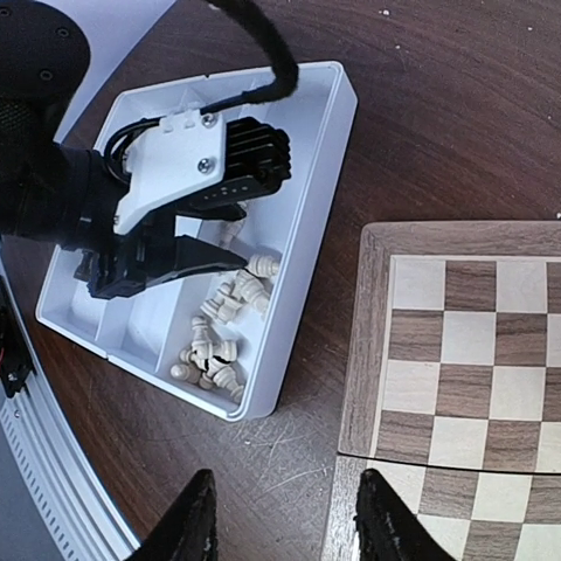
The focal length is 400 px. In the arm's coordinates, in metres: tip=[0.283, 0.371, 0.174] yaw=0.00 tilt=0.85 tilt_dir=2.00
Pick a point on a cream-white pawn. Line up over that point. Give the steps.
Cream-white pawn: at (223, 379)
Spot straight below the gripper: (389, 442)
Error right in the image ≈ -0.114 m
Error up in the image ≈ 0.044 m
Image right, in the arm's axes = (cos(yaw), sin(yaw)) = (cos(0.00), sin(0.00)) = (1.000, 0.000)
Image up, in the arm's axes = (-sin(yaw), cos(yaw)) = (0.000, 1.000)
Move = error right · image right + error up · image up = -0.114 · (1.000, 0.000) + 0.044 · (0.000, 1.000) = (-0.114, 0.044) m
New position = tip + move = (0.283, 0.371) + (-0.114, 0.044) = (0.169, 0.415) m
Distance to move = √((-0.114)² + 0.044²) = 0.122 m
Lined up already (within 0.02 m)? 0.122 ≥ 0.02, so no
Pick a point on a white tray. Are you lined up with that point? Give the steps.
White tray: at (140, 333)
Spot straight below the gripper: (389, 442)
Error right in the image ≈ -0.213 m
Error up in the image ≈ 0.087 m
Image right, in the arm's axes = (cos(yaw), sin(yaw)) = (cos(0.00), sin(0.00)) = (1.000, 0.000)
Image up, in the arm's axes = (-sin(yaw), cos(yaw)) = (0.000, 1.000)
Move = error right · image right + error up · image up = -0.213 · (1.000, 0.000) + 0.087 · (0.000, 1.000) = (-0.213, 0.087) m
New position = tip + move = (0.283, 0.371) + (-0.213, 0.087) = (0.070, 0.458) m
Distance to move = √((-0.213)² + 0.087²) = 0.230 m
Lined up (within 0.02 m)? 0.230 ≥ 0.02, so no
